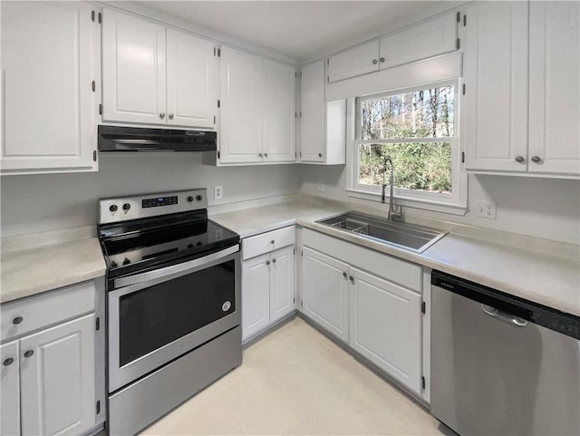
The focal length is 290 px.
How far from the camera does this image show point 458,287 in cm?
140

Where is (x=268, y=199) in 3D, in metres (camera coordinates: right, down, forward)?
(-0.22, -0.19, 2.95)

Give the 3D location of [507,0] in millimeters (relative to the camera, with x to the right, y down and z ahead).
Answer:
(1089, -1091, 1436)

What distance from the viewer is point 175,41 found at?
1.89 m

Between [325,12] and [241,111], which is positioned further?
[241,111]

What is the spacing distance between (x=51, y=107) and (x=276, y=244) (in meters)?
1.57

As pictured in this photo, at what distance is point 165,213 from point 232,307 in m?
0.86

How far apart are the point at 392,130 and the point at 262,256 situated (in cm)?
151

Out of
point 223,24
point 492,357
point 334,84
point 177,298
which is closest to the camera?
point 492,357

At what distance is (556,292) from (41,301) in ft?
7.04

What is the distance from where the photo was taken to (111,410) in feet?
4.75

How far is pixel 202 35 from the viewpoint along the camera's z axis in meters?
2.02

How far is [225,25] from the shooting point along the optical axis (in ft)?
6.60

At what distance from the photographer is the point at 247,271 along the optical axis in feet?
6.86

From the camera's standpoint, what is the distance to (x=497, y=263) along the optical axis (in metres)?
1.45

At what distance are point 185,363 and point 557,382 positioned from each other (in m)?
1.79

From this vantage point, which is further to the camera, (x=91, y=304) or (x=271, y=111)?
(x=271, y=111)

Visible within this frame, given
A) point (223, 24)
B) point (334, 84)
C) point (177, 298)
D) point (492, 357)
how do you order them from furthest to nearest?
1. point (334, 84)
2. point (223, 24)
3. point (177, 298)
4. point (492, 357)

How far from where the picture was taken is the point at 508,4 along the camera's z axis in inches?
56.2

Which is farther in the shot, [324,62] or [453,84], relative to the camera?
[324,62]

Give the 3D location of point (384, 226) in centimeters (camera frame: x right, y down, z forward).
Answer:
(75, 6, 228)

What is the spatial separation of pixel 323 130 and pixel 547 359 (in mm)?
2107

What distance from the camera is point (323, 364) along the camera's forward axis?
80.8 inches
